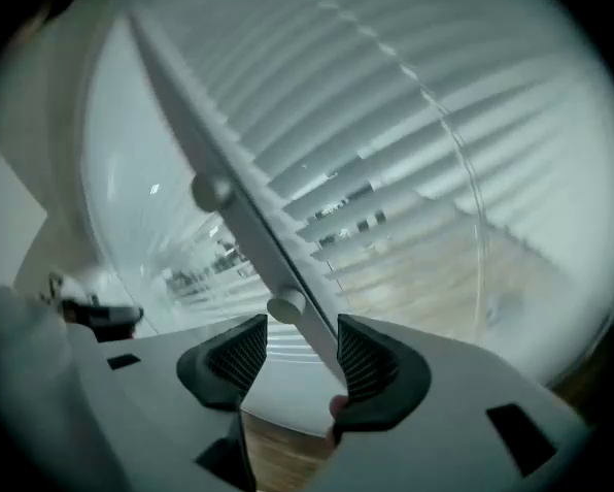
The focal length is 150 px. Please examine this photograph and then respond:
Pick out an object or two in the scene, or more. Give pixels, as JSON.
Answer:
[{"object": "wand", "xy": [275, 267]}]

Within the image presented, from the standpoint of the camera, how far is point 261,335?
0.290 ft

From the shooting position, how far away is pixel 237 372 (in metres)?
0.06

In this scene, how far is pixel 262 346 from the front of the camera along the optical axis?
0.09m

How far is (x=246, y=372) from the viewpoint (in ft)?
0.22

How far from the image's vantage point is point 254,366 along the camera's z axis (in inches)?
3.05

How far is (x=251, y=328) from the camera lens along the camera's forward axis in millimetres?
78

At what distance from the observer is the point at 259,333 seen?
86mm
